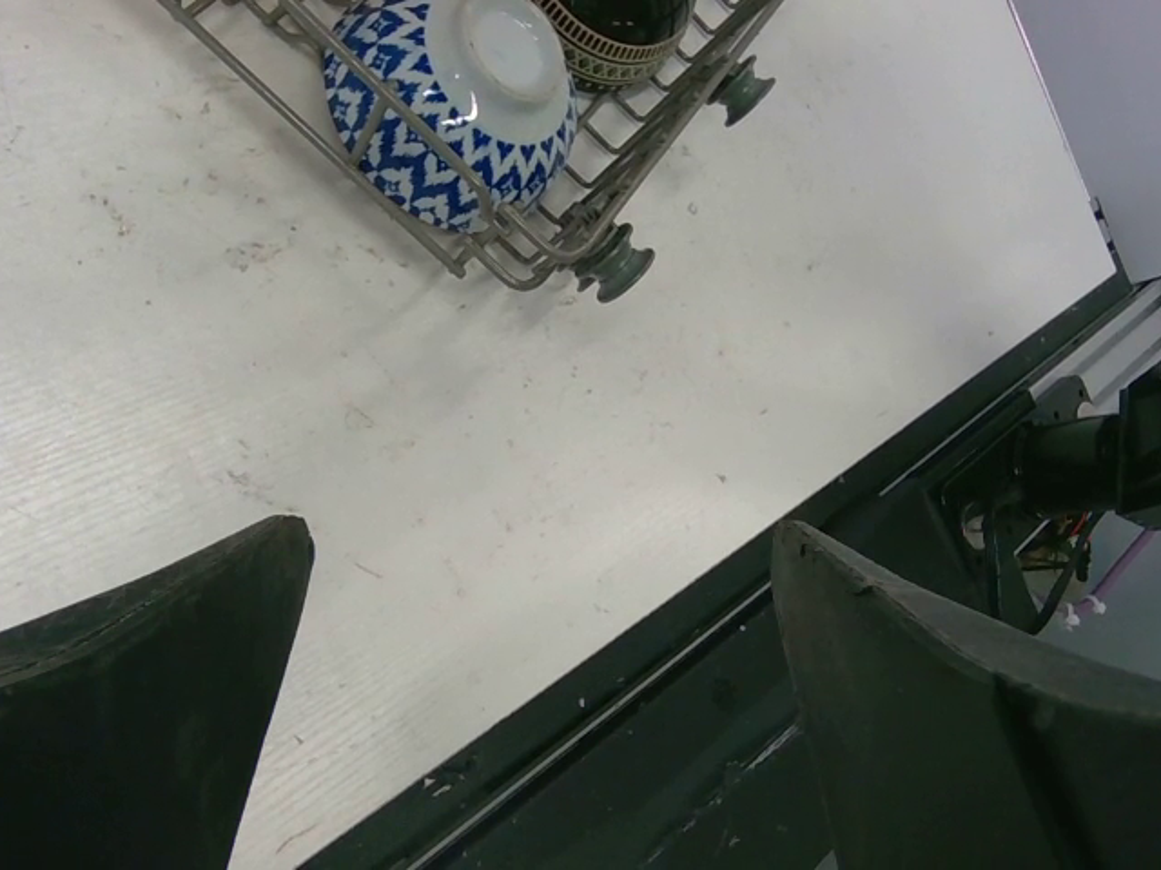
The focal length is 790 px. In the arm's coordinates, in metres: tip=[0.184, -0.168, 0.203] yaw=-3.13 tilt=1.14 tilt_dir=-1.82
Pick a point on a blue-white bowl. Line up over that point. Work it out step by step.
Blue-white bowl: pixel (465, 55)
Going straight down, the gripper lands at: (319, 561)
Offset right in the picture ≈ 0.027 m
Offset up in the picture ≈ 0.194 m
Picture right, in the arm's axes = (cos(yaw), sin(yaw)) = (cos(-3.13), sin(-3.13)) = (-1.000, -0.012)
Picture up, in the arm's axes = (-sin(yaw), cos(yaw)) = (0.012, -1.000)
Move = offset right * picture right + offset up * picture up = 0.027 * (-1.000, -0.012) + 0.194 * (0.012, -1.000) = (-0.025, -0.194) m
New position = tip + move = (0.184, -0.168) + (-0.025, -0.194) = (0.159, -0.362) m
Distance to move = sqrt((-0.025)^2 + (-0.194)^2) = 0.196 m
Lined up before moving (within 0.02 m)? 0.196 >= 0.02, so no
